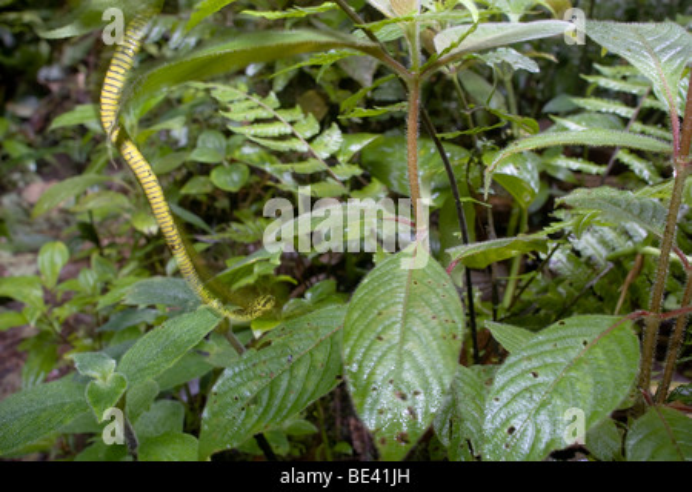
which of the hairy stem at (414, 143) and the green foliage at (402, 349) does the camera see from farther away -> the hairy stem
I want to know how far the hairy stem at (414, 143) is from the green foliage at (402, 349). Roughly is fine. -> 162 mm
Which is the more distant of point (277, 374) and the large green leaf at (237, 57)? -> point (277, 374)
